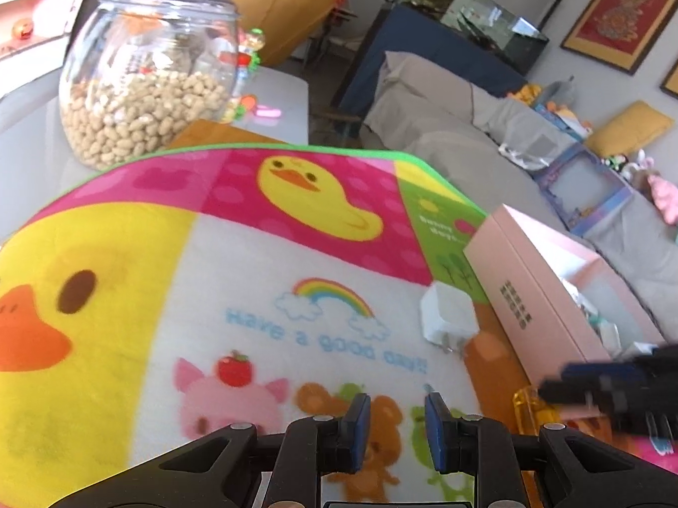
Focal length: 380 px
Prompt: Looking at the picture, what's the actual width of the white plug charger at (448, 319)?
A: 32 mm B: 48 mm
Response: B: 48 mm

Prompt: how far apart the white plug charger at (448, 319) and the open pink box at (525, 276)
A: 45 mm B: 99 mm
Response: B: 99 mm

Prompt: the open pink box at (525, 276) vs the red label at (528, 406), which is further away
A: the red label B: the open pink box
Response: B: the open pink box

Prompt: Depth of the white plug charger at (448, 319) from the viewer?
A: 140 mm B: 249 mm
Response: B: 249 mm

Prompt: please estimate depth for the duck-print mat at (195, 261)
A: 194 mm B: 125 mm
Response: A: 194 mm

